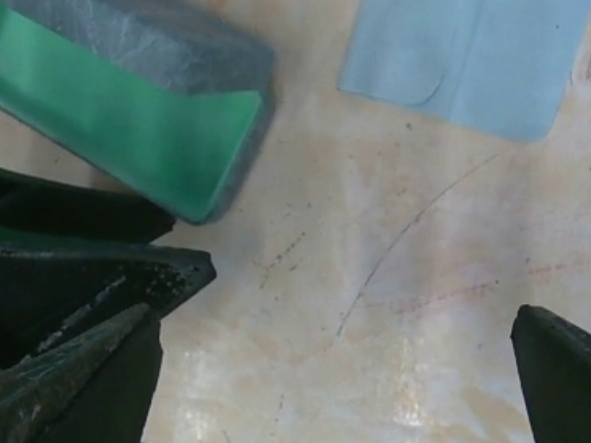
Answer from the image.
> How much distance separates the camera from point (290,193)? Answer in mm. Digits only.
274
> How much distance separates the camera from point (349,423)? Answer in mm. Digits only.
267
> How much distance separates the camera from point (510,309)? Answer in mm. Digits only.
242
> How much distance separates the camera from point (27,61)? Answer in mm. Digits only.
320
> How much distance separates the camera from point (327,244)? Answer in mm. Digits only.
269
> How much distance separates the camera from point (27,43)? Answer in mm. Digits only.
320
